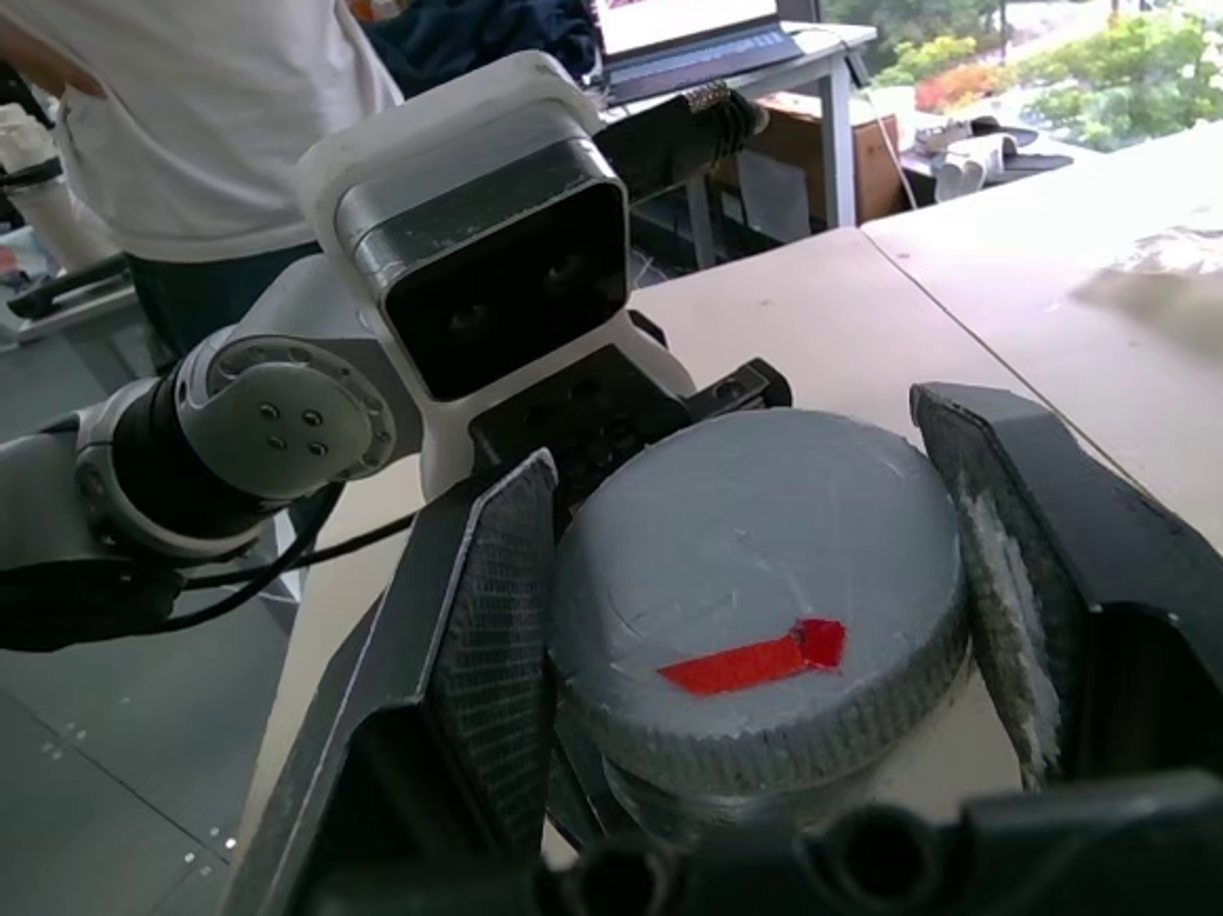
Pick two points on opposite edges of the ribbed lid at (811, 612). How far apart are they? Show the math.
True size ≈ 4.2 cm
Opposite edges: (551, 645), (966, 593)
Size in the image = √((966 - 551)² + (645 - 593)²) = 418 px
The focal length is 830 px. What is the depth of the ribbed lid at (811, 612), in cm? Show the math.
Distance = focal length · true size / size in the image = 830 · 4.2 / 418 = 8.3 cm
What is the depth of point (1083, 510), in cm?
6.6
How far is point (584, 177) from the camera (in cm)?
12.4
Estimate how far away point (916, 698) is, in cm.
7.7
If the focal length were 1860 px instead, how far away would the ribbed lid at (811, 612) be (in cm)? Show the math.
Distance = focal length · true size / size in the image = 1860 · 4.2 / 418 = 18.7 cm
